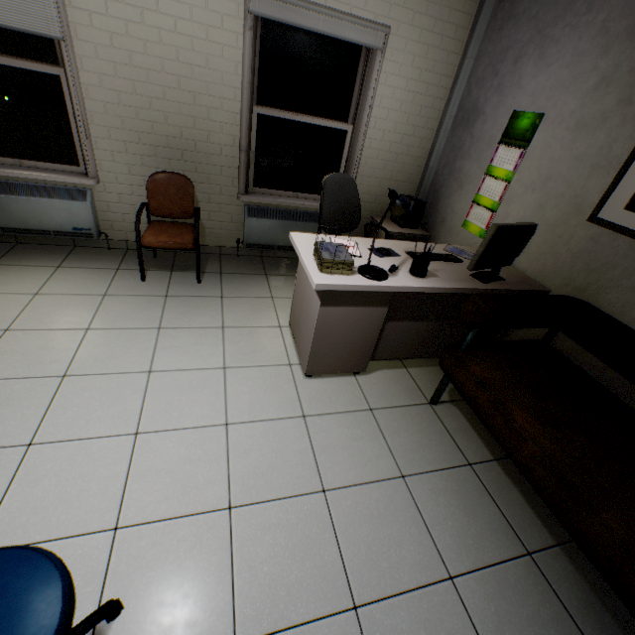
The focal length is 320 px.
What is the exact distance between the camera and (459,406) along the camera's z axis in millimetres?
2480

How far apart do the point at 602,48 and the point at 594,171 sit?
2.63 ft

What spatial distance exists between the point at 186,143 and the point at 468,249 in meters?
2.94

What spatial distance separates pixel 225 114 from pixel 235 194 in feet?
2.50

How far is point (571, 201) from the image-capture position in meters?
2.31

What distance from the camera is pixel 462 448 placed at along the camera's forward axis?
7.06 ft

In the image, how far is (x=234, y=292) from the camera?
326 cm

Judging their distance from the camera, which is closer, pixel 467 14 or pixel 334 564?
pixel 334 564

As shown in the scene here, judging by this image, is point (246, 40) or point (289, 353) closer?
point (289, 353)

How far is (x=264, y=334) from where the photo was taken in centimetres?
278

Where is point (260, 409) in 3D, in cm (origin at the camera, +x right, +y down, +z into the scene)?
(-38, 61, 212)

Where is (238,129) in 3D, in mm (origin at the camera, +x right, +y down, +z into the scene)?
(-798, -1903, 3213)

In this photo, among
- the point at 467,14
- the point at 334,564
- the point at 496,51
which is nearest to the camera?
the point at 334,564

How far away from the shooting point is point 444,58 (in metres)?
3.30

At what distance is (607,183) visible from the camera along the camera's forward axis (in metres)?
2.10

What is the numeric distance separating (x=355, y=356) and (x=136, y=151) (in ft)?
9.53

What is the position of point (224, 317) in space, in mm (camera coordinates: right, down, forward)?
(-843, -5, 2887)

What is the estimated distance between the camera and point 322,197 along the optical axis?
306 cm

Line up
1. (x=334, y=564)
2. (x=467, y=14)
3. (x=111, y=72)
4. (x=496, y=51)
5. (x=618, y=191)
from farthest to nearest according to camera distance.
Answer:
(x=467, y=14) → (x=496, y=51) → (x=111, y=72) → (x=618, y=191) → (x=334, y=564)

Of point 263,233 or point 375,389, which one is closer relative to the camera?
point 375,389

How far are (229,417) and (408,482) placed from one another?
3.81 ft

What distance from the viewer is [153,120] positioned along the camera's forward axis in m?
3.00

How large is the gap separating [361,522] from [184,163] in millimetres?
3492
